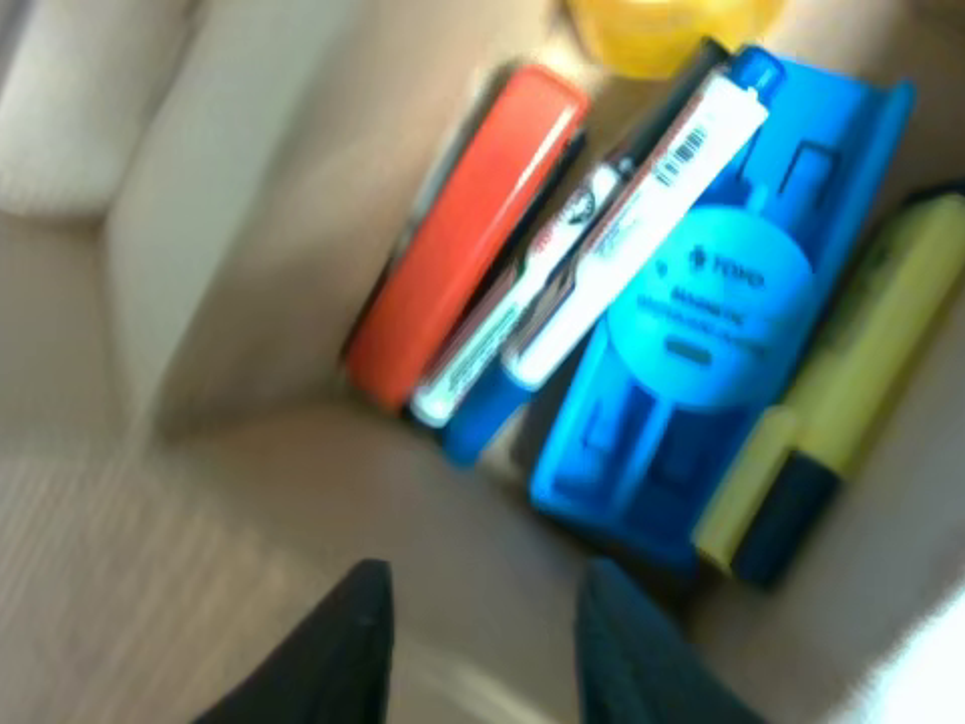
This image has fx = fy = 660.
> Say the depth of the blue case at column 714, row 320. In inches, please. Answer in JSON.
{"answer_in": 7}
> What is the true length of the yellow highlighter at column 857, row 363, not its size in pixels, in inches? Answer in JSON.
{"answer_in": 4}
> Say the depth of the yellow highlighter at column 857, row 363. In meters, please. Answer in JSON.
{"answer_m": 0.16}
